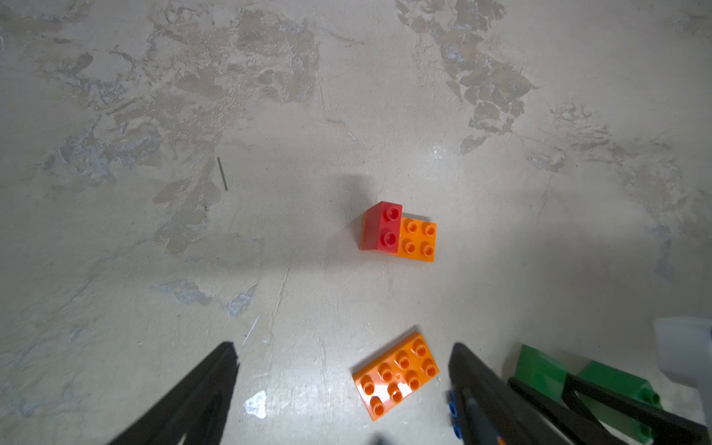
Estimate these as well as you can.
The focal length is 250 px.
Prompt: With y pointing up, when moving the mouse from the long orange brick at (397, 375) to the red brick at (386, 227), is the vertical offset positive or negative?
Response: Positive

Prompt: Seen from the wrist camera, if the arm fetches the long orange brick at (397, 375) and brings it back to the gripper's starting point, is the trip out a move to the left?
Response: No

